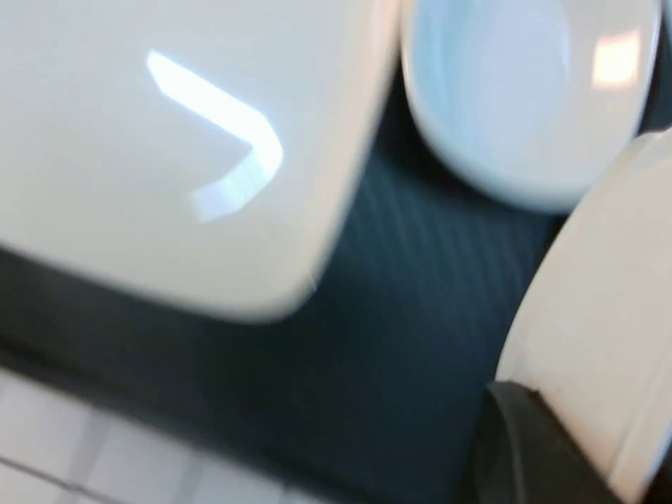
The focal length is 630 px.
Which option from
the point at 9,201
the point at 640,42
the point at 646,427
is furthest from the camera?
the point at 640,42

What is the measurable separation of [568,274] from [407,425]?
0.746 ft

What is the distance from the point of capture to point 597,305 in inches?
3.79

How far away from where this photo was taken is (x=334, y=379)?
30.6 centimetres

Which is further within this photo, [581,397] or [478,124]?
[478,124]

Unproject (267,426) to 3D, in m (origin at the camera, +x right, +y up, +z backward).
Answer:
(-0.032, -0.082, -0.295)

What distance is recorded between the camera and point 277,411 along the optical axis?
296mm

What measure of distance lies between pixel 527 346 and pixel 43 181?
222 millimetres

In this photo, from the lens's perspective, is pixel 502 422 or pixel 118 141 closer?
pixel 502 422

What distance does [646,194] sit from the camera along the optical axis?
9.7 cm

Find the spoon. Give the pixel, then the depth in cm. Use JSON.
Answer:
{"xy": [628, 279], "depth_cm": 9.3}

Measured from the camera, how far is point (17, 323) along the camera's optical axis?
262 millimetres

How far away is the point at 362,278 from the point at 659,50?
0.694 ft

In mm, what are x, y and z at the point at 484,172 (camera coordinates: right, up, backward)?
(72, 39, -317)

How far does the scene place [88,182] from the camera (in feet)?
0.88

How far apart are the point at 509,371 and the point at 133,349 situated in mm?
203

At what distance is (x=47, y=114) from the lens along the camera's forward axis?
0.26 metres

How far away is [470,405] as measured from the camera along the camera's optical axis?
329mm
